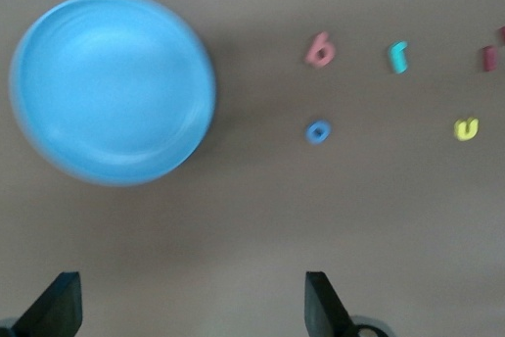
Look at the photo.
Question: To get the blue plate at (x=114, y=83) straight ahead of the gripper, up or down in its camera view?
Answer: Up

Question: How much left-right adjustment before the fingers are lined up with the blue plate at (x=114, y=83) in centimetres?
Answer: 9.9cm to the left

